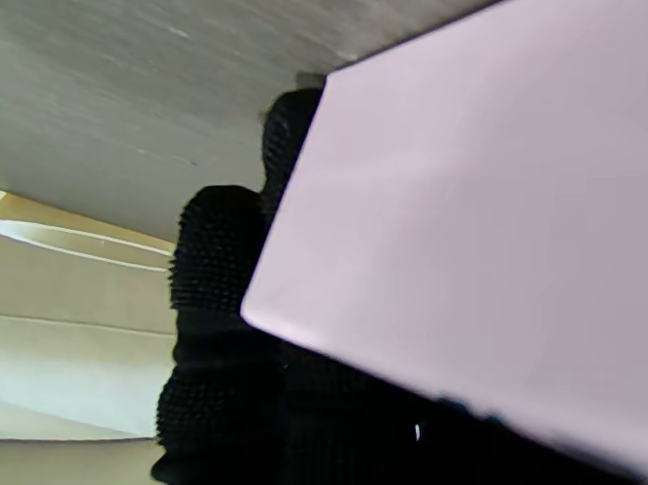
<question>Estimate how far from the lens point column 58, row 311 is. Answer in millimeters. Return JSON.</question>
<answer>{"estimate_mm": 423}</answer>
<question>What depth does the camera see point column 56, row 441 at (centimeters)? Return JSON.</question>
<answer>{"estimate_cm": 41.3}</answer>
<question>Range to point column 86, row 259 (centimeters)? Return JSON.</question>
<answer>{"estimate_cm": 43.6}</answer>
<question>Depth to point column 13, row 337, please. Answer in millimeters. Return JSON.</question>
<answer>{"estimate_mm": 411}</answer>
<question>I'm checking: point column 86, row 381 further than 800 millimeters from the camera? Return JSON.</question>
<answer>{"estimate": false}</answer>
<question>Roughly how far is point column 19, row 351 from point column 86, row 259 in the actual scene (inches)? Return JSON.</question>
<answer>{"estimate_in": 2.9}</answer>
